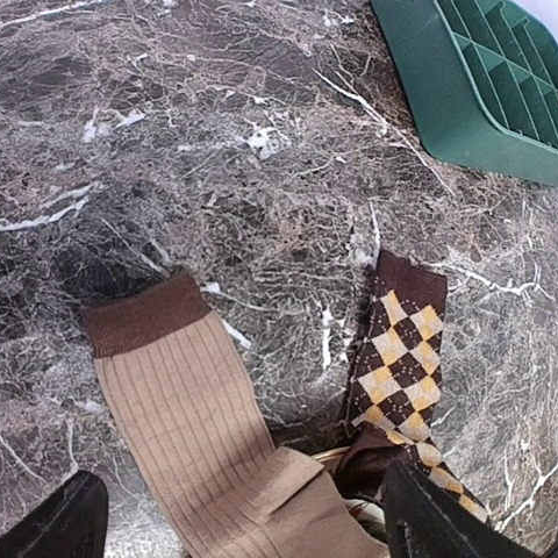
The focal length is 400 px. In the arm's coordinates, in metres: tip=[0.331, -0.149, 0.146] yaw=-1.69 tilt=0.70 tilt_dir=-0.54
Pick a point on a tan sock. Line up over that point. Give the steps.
Tan sock: at (235, 496)
Where the gripper would land: (165, 422)
Offset right in the picture ~ 0.034 m
Offset up in the picture ~ -0.042 m
Picture right, in the arm's axes = (cos(yaw), sin(yaw)) = (cos(-1.69), sin(-1.69)) = (-0.119, -0.993)
Picture up, in the arm's axes = (-sin(yaw), cos(yaw)) = (0.993, -0.119)
Move = offset right * picture right + offset up * picture up = 0.034 * (-0.119, -0.993) + (-0.042) * (0.993, -0.119) = (-0.046, -0.029) m
Goal = tip + move = (0.331, -0.149) + (-0.046, -0.029) = (0.285, -0.178) m
Length of the move = sqrt((-0.046)**2 + (-0.029)**2) = 0.054 m
Lined up before the move (within 0.02 m)? 0.054 >= 0.02, so no
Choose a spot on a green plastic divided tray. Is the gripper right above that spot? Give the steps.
Green plastic divided tray: at (485, 72)
Where the gripper would land: (165, 422)
Offset right in the picture ~ 0.261 m
Offset up in the picture ~ 0.276 m
Picture right, in the arm's axes = (cos(yaw), sin(yaw)) = (cos(-1.69), sin(-1.69)) = (-0.119, -0.993)
Picture up, in the arm's axes = (-sin(yaw), cos(yaw)) = (0.993, -0.119)
Move = offset right * picture right + offset up * picture up = 0.261 * (-0.119, -0.993) + 0.276 * (0.993, -0.119) = (0.243, -0.292) m
Goal = tip + move = (0.331, -0.149) + (0.243, -0.292) = (0.574, -0.441) m
Length of the move = sqrt(0.243**2 + (-0.292)**2) = 0.380 m
Lined up (within 0.02 m)? 0.380 >= 0.02, so no
